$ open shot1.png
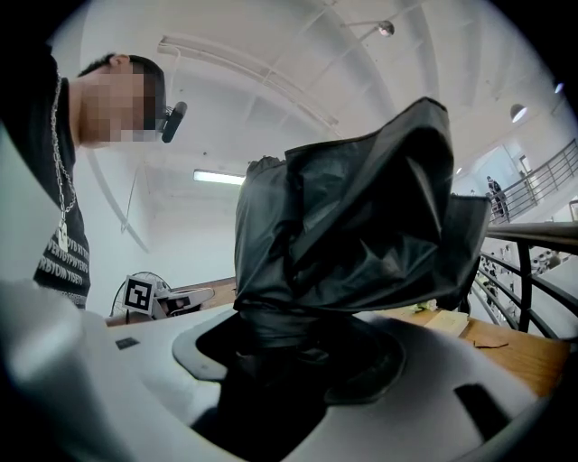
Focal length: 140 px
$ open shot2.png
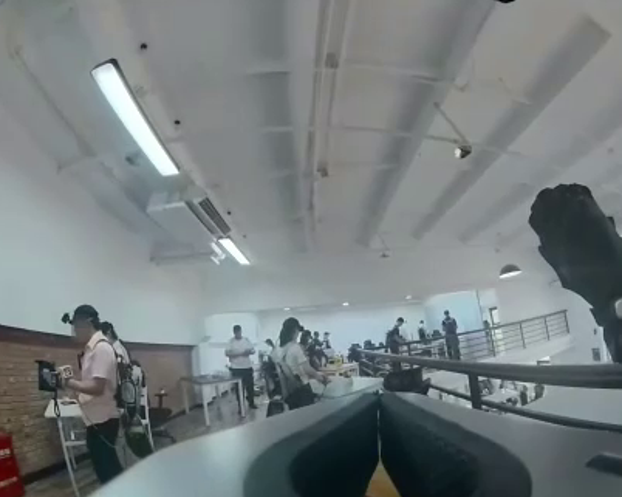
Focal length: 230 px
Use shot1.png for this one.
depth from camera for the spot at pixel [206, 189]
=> 2.25 m.
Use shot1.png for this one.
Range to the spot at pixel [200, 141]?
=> 1.53 m.
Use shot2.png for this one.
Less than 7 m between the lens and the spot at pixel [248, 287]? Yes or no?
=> Yes.
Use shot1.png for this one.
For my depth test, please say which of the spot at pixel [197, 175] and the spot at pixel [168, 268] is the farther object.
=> The spot at pixel [168, 268].
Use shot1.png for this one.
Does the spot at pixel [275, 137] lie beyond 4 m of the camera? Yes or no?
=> No.
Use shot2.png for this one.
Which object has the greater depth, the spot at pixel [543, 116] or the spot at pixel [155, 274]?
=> The spot at pixel [155, 274].
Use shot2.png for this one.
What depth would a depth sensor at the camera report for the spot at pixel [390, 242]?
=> 5.24 m.
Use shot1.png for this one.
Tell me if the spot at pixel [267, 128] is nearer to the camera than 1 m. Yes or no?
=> No.
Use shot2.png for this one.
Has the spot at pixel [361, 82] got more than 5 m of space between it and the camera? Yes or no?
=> No.
